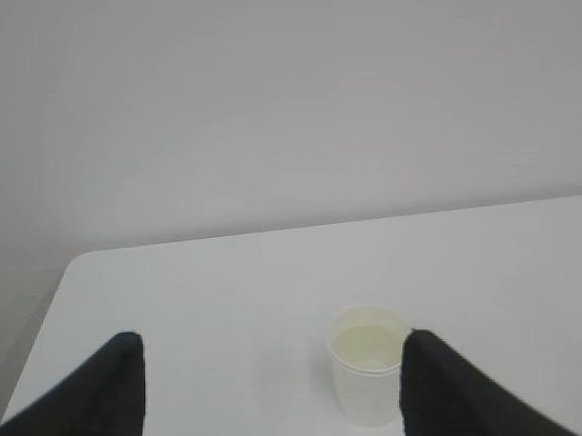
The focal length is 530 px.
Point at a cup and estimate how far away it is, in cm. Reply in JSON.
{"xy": [368, 335], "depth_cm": 47.2}
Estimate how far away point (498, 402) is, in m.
0.09
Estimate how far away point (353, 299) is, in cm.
58.1
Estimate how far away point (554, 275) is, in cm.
57.8
